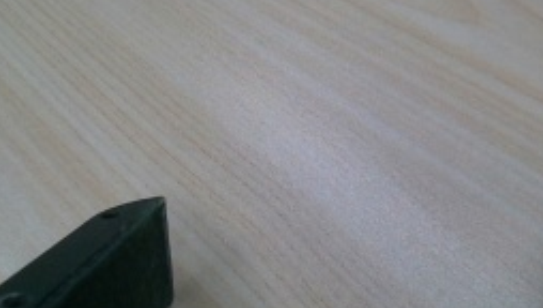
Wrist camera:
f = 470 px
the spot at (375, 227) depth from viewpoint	4.0 inches
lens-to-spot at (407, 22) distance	5.2 inches
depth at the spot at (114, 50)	5.5 inches
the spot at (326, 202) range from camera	4.2 inches
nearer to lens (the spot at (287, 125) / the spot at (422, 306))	the spot at (422, 306)
